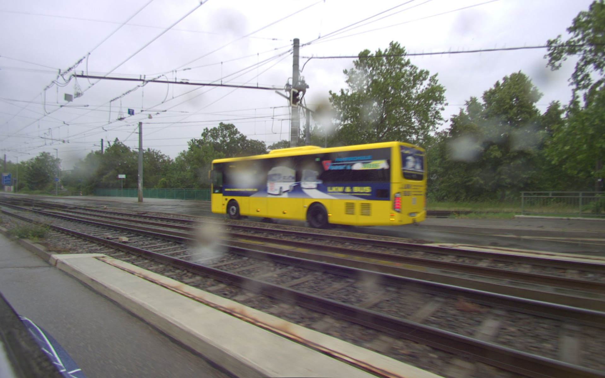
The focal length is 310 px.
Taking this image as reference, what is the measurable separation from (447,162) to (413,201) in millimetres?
1864

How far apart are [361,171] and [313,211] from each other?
2529mm

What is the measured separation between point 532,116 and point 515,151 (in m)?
3.17

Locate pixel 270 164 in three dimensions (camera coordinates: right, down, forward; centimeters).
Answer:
(-117, -97, 1361)

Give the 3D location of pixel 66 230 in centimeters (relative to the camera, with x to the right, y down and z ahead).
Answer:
(-946, 169, 1289)

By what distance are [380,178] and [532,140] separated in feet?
77.9

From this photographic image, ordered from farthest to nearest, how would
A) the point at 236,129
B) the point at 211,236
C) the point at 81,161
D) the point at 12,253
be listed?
the point at 81,161 > the point at 236,129 > the point at 211,236 > the point at 12,253

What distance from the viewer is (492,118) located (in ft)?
90.2

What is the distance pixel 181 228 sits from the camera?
1192 centimetres

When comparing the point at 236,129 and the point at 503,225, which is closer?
the point at 503,225

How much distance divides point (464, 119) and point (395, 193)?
24846mm

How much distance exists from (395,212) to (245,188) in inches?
292

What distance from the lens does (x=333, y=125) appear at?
28984 millimetres

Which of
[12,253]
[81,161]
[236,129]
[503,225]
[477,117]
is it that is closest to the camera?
[12,253]

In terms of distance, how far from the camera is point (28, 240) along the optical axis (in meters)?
9.12

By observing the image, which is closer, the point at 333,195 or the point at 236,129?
the point at 333,195

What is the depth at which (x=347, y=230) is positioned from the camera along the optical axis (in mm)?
11055

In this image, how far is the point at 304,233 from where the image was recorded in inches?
426

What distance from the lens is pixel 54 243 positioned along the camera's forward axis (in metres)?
8.80

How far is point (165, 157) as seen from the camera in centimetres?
7594

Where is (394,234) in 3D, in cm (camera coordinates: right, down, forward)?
(321, 150, 1046)

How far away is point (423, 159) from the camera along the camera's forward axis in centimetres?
937

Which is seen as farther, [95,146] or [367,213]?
[95,146]
